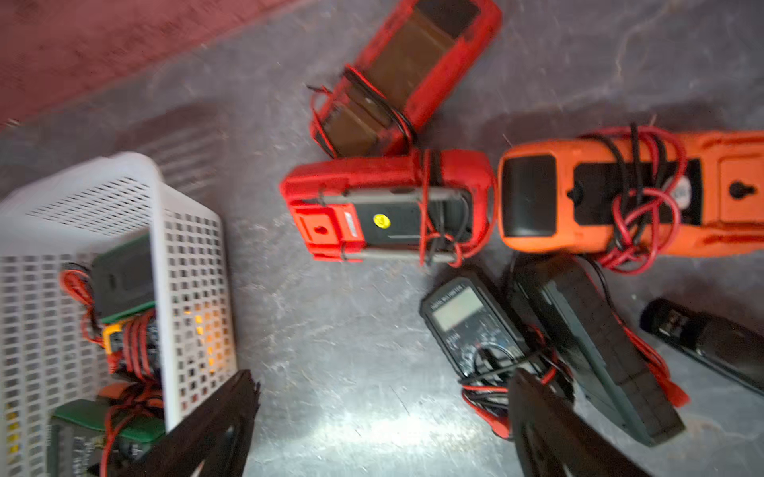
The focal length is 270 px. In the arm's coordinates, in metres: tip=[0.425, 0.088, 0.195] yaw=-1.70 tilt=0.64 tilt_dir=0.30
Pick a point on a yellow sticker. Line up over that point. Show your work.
Yellow sticker: at (381, 220)
Where the gripper would land: (428, 314)
Offset right in the picture ≈ -0.034 m
Offset up in the picture ≈ 0.074 m
Picture right, in the arm's axes = (cos(yaw), sin(yaw)) = (cos(-1.70), sin(-1.70)) = (-0.129, -0.992)
Picture up, in the arm's axes = (-sin(yaw), cos(yaw)) = (0.992, -0.129)
Move = offset right × picture right + offset up × picture up = -0.034 × (-0.129, -0.992) + 0.074 × (0.992, -0.129) = (0.078, 0.024) m
New position = tip + move = (0.425, 0.088) + (0.078, 0.024) = (0.503, 0.112) m
Distance to move = √(0.078² + 0.024²) = 0.082 m
Already lined up (within 0.02 m)? 0.082 ≥ 0.02, so no
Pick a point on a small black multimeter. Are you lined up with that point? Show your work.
Small black multimeter: at (467, 323)
Where the gripper would land: (428, 314)
Offset right in the picture ≈ 0.033 m
Offset up in the picture ≈ -0.003 m
Picture right, in the arm's axes = (cos(yaw), sin(yaw)) = (cos(-1.70), sin(-1.70)) = (-0.129, -0.992)
Picture up, in the arm's axes = (-sin(yaw), cos(yaw)) = (0.992, -0.129)
Move = offset right × picture right + offset up × picture up = 0.033 × (-0.129, -0.992) + (-0.003) × (0.992, -0.129) = (-0.007, -0.032) m
New position = tip + move = (0.425, 0.088) + (-0.007, -0.032) = (0.418, 0.056) m
Distance to move = √((-0.007)² + (-0.032)²) = 0.033 m
Lined up (within 0.02 m)? 0.033 ≥ 0.02, so no
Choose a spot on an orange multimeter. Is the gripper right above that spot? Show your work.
Orange multimeter: at (620, 194)
Where the gripper would land: (428, 314)
Offset right in the picture ≈ 0.131 m
Offset up in the picture ≈ 0.087 m
Picture right, in the arm's axes = (cos(yaw), sin(yaw)) = (cos(-1.70), sin(-1.70)) = (-0.129, -0.992)
Picture up, in the arm's axes = (-sin(yaw), cos(yaw)) = (0.992, -0.129)
Move = offset right × picture right + offset up × picture up = 0.131 × (-0.129, -0.992) + 0.087 × (0.992, -0.129) = (0.069, -0.141) m
New position = tip + move = (0.425, 0.088) + (0.069, -0.141) = (0.494, -0.053) m
Distance to move = √(0.069² + (-0.141)²) = 0.157 m
Lined up (within 0.02 m)? 0.157 ≥ 0.02, so no
